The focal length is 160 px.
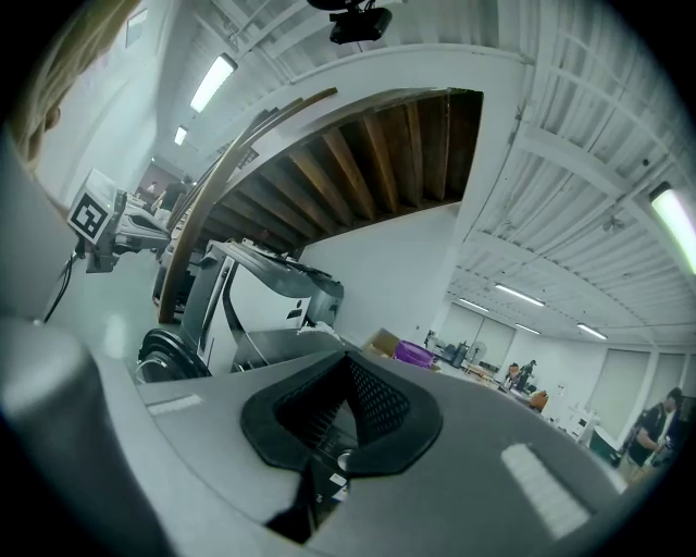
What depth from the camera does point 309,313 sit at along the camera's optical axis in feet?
4.24

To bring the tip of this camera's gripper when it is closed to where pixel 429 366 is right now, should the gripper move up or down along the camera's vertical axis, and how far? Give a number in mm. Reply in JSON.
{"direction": "down", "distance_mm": 320}

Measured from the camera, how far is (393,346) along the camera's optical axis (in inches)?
43.87

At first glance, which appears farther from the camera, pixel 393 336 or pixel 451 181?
pixel 451 181

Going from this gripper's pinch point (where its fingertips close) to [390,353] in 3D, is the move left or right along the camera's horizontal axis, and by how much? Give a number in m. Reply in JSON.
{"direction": "right", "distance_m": 0.316}

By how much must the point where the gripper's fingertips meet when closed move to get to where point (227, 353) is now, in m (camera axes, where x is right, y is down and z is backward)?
(-0.583, 0.351, -0.546)

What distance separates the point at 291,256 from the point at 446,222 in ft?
6.69

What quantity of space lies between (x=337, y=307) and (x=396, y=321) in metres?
0.64

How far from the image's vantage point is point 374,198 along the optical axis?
5.413ft

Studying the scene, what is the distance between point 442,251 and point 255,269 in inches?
67.61

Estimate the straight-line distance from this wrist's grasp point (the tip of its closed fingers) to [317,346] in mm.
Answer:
607

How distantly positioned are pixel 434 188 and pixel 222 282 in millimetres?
1902

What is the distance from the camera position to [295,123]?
98.7cm

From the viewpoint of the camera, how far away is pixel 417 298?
5.403 ft

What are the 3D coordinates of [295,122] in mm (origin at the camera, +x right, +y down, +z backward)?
(-408, -1138, -980)

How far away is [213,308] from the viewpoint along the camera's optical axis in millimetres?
703

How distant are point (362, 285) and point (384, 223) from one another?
0.76 m

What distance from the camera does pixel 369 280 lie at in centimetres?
182.8

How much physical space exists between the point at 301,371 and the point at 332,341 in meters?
0.76

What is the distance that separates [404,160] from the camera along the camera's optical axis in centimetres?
113.8

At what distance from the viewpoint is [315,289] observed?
1287mm

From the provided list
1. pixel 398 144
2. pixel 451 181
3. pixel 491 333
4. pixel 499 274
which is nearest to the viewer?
pixel 398 144

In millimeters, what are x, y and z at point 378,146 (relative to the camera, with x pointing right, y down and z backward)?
(217, -883, -1001)

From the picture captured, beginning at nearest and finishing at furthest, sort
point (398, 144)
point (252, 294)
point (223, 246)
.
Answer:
point (252, 294), point (223, 246), point (398, 144)

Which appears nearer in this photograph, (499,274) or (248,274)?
(248,274)

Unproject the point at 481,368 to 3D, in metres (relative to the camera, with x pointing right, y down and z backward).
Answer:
(4.779, 3.519, -4.474)

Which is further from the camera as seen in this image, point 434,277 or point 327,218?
point 327,218
